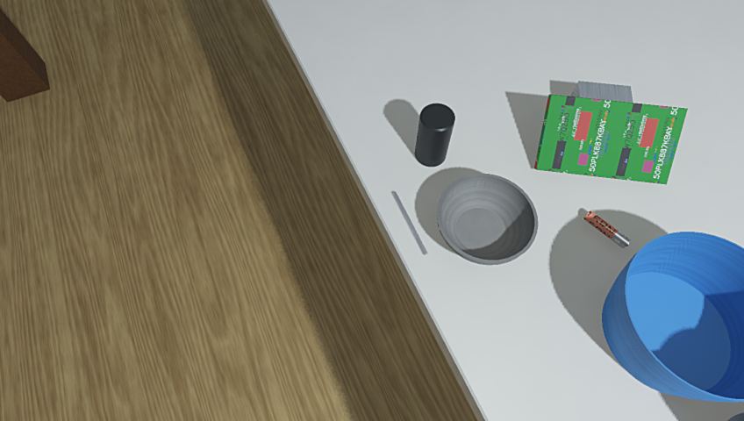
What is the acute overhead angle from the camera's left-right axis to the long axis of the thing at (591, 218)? ~45°.
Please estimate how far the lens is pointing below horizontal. ~62°.
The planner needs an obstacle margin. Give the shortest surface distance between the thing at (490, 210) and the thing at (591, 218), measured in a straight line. ~2.3 inches.
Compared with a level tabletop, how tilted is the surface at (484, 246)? ~0°.
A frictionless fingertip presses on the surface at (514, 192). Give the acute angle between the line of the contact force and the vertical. ~73°.
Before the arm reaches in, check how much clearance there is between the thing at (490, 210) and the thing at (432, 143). ~1.4 inches.
